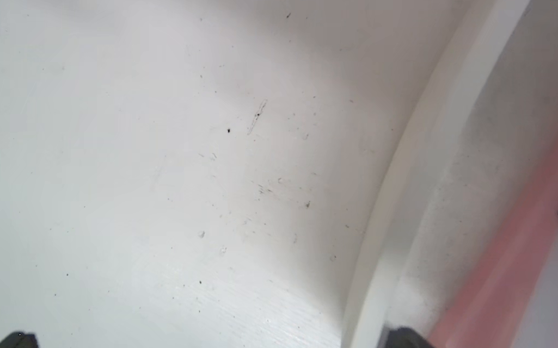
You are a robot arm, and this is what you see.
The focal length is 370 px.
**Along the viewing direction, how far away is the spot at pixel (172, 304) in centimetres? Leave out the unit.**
21.3

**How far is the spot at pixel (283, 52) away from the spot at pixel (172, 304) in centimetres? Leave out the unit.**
14.8

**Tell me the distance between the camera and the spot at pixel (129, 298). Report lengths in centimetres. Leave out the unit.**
21.2

